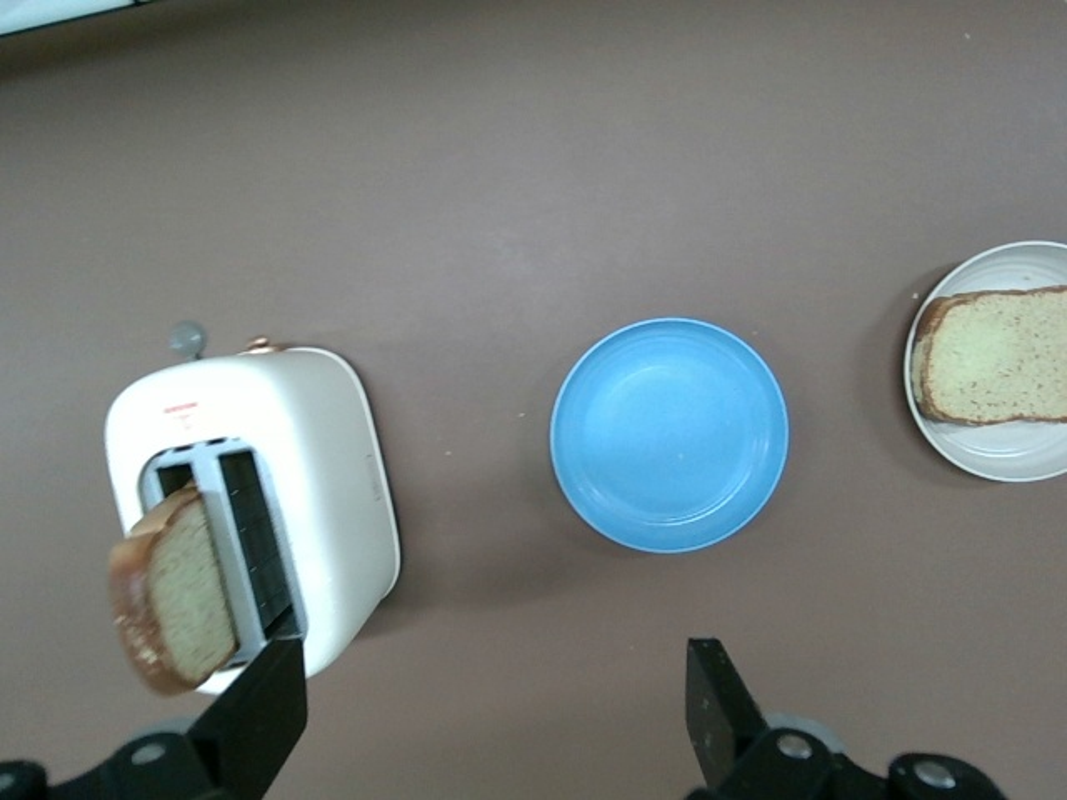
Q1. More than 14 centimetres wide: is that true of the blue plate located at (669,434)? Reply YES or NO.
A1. YES

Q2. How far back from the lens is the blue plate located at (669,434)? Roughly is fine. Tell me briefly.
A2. Maybe 56 centimetres.

